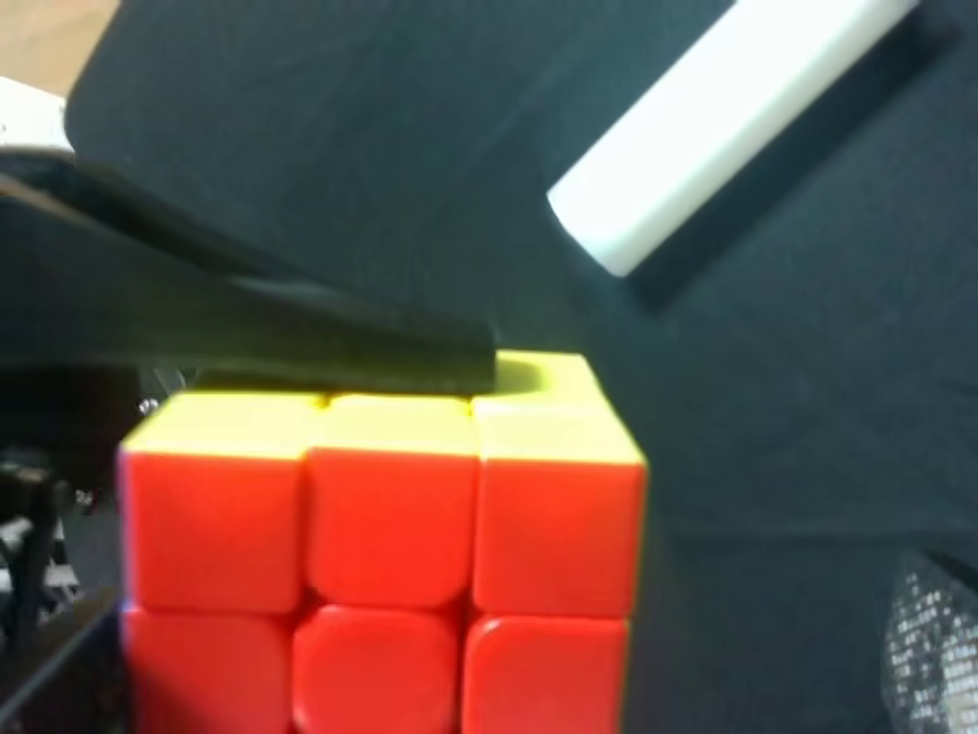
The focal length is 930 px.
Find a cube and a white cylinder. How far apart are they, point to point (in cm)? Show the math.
Cube: at (541, 673), depth ≈ 10.3 cm
White cylinder: at (772, 54), depth ≈ 32.8 cm
Offset across the image ≈ 17.1 cm
Depth offset = 32.8 − 10.3 = 22.5 cm
Distance = √(offset across the image² + depth offset²) = √(17.1² + 22.5²) = 28.3 cm
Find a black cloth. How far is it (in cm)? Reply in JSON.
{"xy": [786, 358], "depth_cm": 36.3}
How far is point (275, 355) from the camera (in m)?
0.119
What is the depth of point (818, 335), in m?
0.360
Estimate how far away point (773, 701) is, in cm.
36.0
